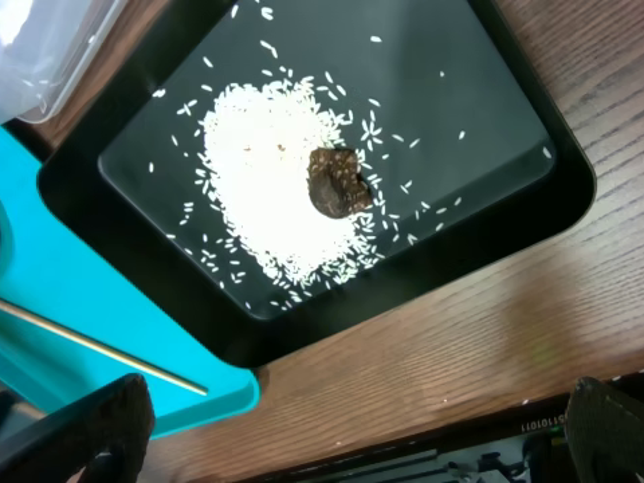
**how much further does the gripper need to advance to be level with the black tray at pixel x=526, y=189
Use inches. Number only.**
6

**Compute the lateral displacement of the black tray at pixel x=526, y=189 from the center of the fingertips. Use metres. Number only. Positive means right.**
0.09

